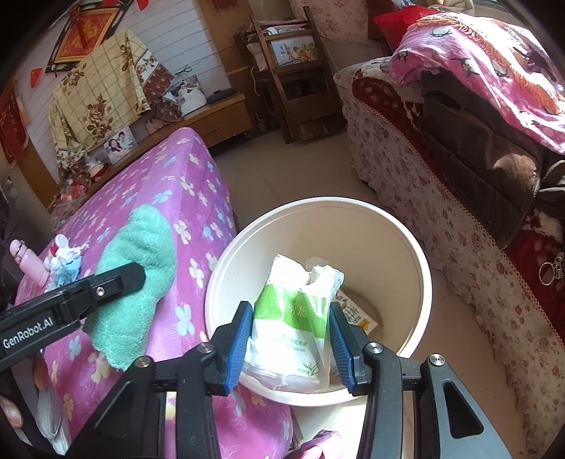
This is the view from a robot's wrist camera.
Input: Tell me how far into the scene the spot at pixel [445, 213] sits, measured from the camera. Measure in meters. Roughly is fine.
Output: 0.38 m
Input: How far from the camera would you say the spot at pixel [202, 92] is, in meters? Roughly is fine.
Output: 1.20 m
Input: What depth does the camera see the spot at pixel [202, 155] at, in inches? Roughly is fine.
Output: 21 in
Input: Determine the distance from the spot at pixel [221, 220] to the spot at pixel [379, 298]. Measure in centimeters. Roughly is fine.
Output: 39 cm
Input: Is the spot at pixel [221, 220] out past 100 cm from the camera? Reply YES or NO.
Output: NO
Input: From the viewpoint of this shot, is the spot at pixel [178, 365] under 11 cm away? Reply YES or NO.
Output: YES
